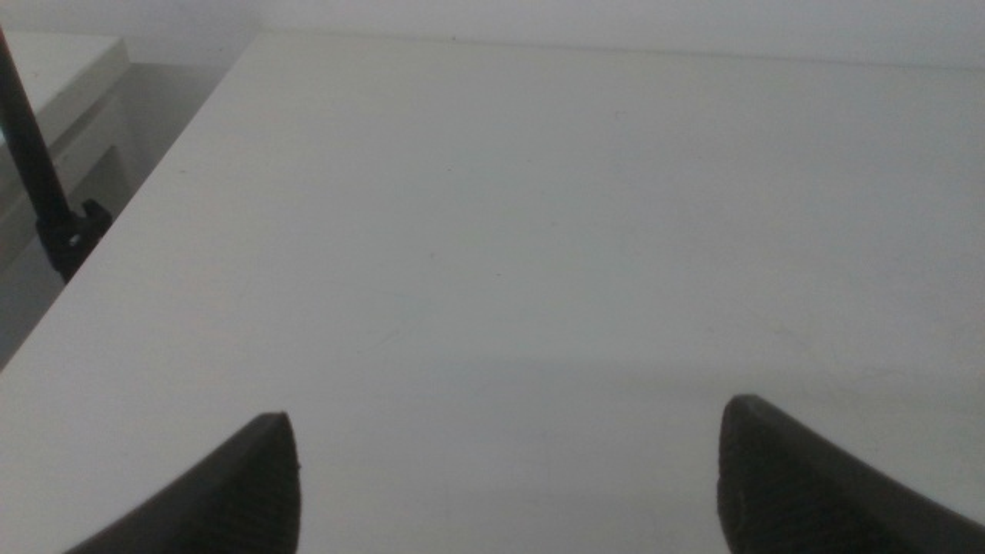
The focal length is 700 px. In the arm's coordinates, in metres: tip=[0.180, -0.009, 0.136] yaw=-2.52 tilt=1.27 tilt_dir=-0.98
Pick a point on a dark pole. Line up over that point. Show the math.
Dark pole: at (37, 170)
Spot straight below the gripper: below the image
Offset right in the image ≈ -0.274 m
Offset up in the image ≈ 0.313 m
Image right, in the arm's axes = (cos(yaw), sin(yaw)) = (cos(-2.52), sin(-2.52)) = (-0.813, -0.582)
Image up, in the arm's axes = (-sin(yaw), cos(yaw)) = (0.582, -0.813)
Move = offset right · image right + offset up · image up = -0.274 · (-0.813, -0.582) + 0.313 · (0.582, -0.813) = (0.405, -0.095) m
New position = tip + move = (0.180, -0.009) + (0.405, -0.095) = (0.585, -0.104) m
Length of the move = √(0.405² + (-0.095)²) = 0.416 m
Lined up already (within 0.02 m)? 0.416 ≥ 0.02, so no
